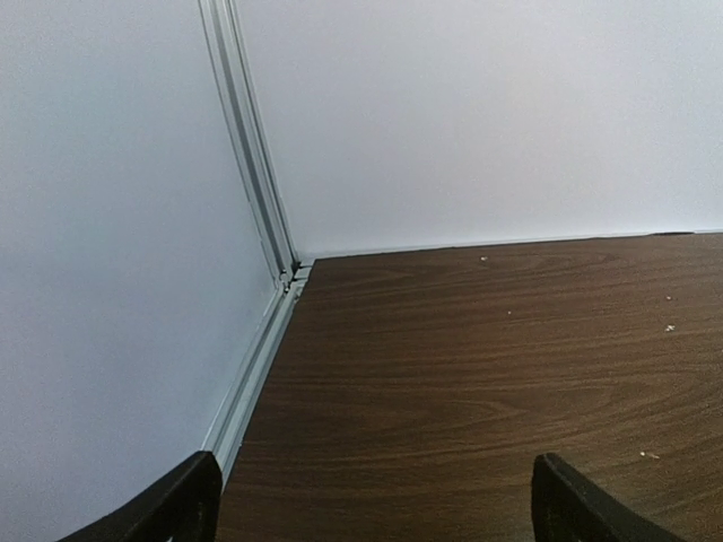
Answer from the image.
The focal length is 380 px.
Q1. I'm trying to tell which is farther from the camera, the spot at (x=627, y=50) or the spot at (x=231, y=509). Return JSON.
A1. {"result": "spot at (x=627, y=50)"}

Q2. Depth-wise, the spot at (x=158, y=347) or the spot at (x=77, y=381): which comes first? Return JSON.
A2. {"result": "spot at (x=77, y=381)"}

Q3. Tell me the distance between the camera and the spot at (x=677, y=210). I need it in meters. Return JSON.
A3. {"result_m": 0.398}

